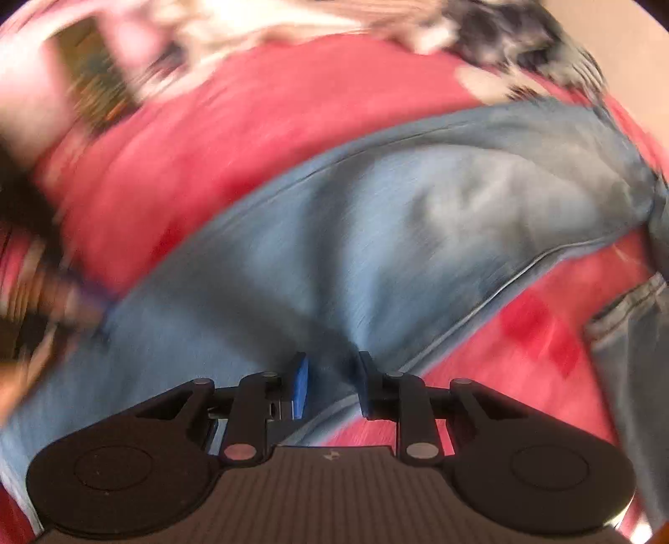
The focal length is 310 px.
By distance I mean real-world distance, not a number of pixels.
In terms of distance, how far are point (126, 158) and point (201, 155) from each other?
0.230 ft

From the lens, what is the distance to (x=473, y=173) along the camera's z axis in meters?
0.195

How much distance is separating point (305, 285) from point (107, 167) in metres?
0.198

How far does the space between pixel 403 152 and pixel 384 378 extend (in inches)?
6.04

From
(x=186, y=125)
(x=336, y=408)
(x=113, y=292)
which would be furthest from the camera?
(x=186, y=125)

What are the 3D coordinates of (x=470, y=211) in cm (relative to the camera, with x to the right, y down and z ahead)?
(8.8, -4.9, 18.3)

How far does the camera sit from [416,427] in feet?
0.215

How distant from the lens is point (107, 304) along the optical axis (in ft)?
0.498

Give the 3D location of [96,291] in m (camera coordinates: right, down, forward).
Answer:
(-0.146, 0.002, 0.154)

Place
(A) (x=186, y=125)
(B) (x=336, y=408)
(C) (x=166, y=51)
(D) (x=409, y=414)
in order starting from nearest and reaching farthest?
1. (D) (x=409, y=414)
2. (B) (x=336, y=408)
3. (A) (x=186, y=125)
4. (C) (x=166, y=51)

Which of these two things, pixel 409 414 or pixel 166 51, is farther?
pixel 166 51

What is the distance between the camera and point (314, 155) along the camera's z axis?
0.197m

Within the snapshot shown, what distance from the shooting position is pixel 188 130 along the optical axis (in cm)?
20.3

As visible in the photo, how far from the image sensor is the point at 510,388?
14.7cm

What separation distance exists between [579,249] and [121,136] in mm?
386

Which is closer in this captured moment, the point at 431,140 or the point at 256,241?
the point at 256,241

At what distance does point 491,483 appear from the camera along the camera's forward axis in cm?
4.2

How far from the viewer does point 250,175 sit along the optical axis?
0.189 m

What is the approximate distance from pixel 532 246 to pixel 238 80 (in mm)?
275

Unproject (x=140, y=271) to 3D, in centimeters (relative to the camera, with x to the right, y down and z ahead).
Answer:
(-11.5, -1.0, 16.2)

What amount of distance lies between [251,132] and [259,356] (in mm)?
162

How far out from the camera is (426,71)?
25.3 centimetres

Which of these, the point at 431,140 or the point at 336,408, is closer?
the point at 336,408
